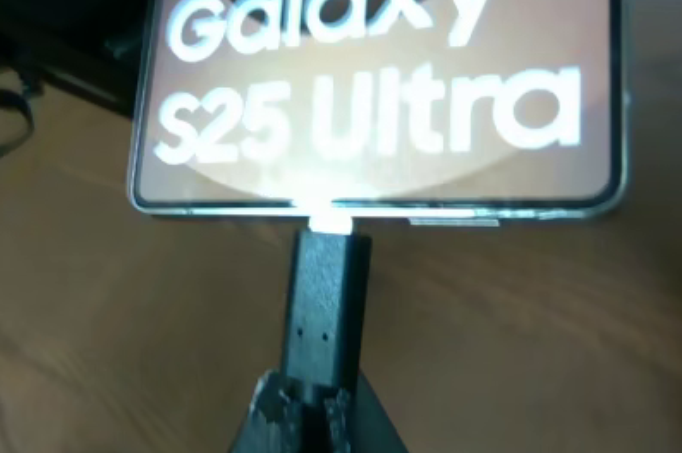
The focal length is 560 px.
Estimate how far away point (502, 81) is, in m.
0.075
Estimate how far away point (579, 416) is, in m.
0.278
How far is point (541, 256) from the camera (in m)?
0.348
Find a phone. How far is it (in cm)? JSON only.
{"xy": [383, 72], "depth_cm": 8.3}
